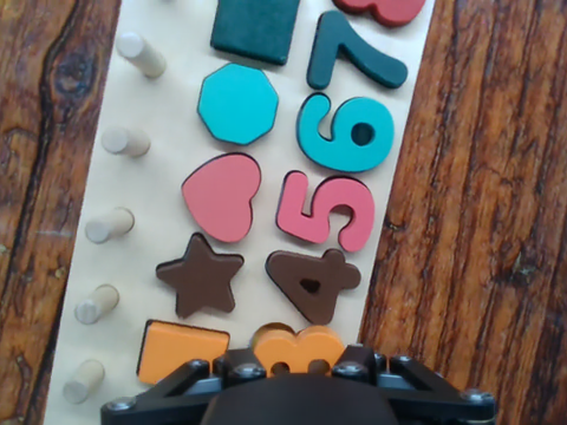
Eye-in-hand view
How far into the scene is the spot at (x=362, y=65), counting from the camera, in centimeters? It's about 25.0 centimeters away.
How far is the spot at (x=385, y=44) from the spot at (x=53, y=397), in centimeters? I get 23.3 centimeters.
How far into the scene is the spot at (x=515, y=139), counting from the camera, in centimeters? 27.4 centimeters from the camera.
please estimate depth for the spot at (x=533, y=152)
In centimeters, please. Roughly 27.5 centimeters from the viewpoint.
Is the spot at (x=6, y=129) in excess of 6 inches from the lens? Yes
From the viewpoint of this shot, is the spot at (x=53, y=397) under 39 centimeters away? Yes
